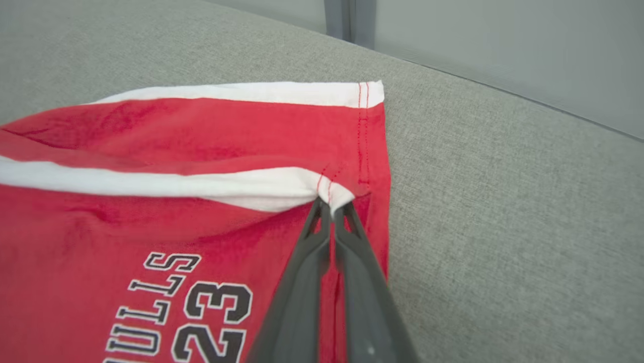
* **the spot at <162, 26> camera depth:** 22.5 cm
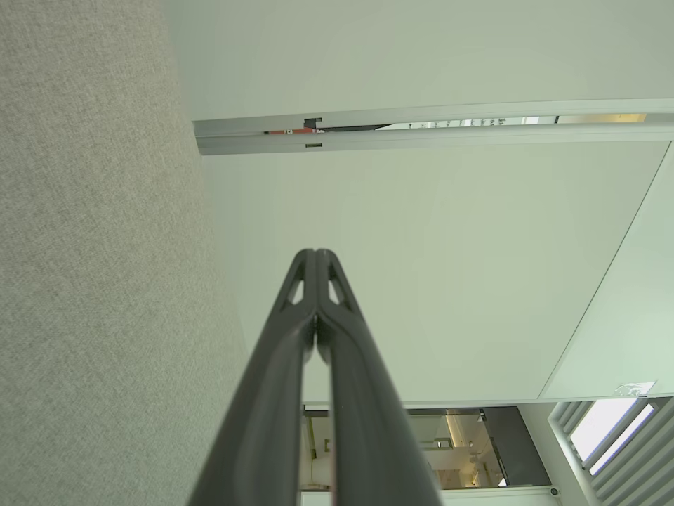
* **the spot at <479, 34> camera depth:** 59.9 cm
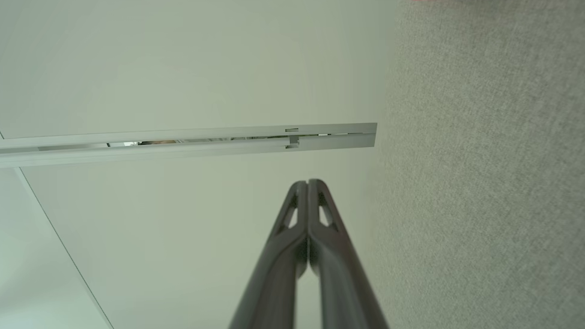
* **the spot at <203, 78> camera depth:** 72.8 cm
